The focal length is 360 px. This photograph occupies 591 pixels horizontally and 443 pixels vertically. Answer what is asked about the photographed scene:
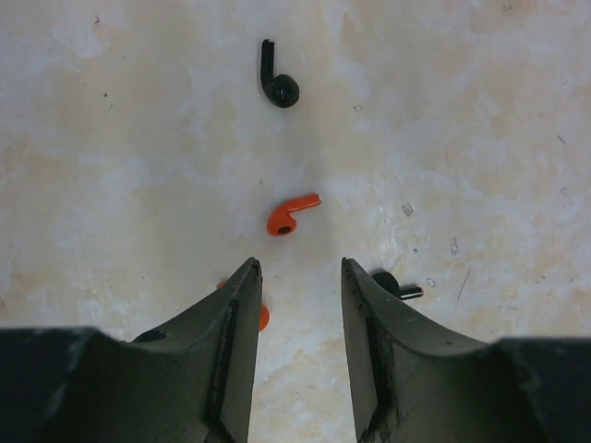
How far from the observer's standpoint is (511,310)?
0.225m

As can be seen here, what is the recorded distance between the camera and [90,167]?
0.555 feet

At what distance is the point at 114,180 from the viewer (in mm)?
172

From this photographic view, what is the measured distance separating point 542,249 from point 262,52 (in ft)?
0.660

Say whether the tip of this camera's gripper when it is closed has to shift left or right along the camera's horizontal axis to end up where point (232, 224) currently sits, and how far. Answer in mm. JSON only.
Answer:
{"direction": "left", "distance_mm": 36}

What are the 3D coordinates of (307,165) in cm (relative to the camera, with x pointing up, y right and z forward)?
(2.9, 0.4, 18.7)

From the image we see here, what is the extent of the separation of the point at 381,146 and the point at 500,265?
106 mm

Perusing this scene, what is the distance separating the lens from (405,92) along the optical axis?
19.1cm

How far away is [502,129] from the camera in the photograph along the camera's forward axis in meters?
0.204

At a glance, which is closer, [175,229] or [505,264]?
[175,229]

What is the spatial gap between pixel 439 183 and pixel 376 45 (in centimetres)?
8.1

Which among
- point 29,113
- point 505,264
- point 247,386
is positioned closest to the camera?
point 247,386

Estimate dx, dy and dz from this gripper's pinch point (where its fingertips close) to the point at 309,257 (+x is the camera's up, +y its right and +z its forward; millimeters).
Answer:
(0, 4, 46)

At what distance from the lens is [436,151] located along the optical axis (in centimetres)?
19.9

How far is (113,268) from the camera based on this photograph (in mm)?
178

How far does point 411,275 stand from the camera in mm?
208

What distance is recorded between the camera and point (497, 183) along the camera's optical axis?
0.685ft

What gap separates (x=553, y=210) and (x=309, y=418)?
0.194 meters

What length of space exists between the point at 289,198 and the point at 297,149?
25 millimetres

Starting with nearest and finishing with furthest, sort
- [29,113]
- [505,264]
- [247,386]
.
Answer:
[247,386], [29,113], [505,264]

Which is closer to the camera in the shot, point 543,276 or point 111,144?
point 111,144

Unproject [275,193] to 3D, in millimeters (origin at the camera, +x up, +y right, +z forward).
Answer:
(15, -13, 187)

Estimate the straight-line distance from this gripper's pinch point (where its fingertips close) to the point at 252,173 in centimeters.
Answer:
6.1

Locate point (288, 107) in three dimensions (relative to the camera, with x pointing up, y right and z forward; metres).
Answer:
(0.058, -0.006, 0.181)

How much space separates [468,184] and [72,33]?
213 millimetres

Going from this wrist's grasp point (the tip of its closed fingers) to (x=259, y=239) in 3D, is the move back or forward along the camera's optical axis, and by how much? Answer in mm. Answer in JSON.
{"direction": "forward", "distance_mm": 40}

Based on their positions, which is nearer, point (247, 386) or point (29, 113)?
point (247, 386)
